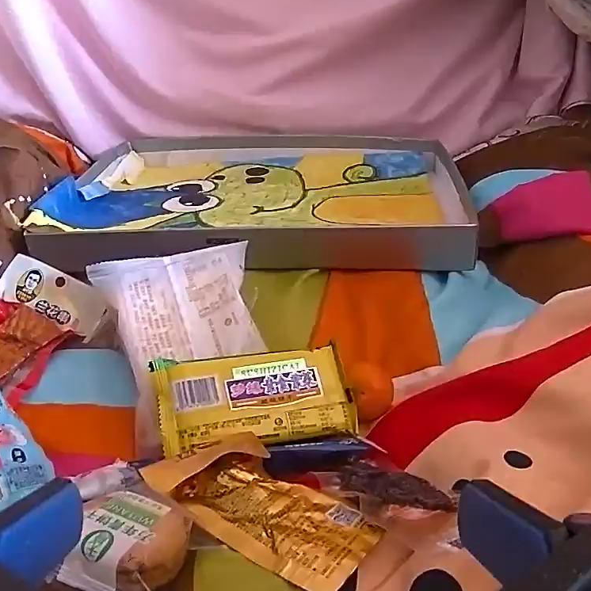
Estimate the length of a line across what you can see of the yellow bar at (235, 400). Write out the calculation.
Physical span ≈ 10.5 cm
Opposite edges: (157, 411), (345, 387)
Span in pixels = √((345 - 157)² + (411 - 387)²) = 190 px
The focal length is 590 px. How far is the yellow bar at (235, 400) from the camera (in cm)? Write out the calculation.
Distance from the camera = focal length × physical span / span in pixels = 590 × 10.5 / 190 = 32.6 cm
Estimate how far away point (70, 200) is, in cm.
50.7
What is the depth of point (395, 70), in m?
0.61
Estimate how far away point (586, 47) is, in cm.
56.5
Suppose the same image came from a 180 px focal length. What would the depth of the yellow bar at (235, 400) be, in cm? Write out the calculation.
Distance from the camera = focal length × physical span / span in pixels = 180 × 10.5 / 190 = 9.9 cm
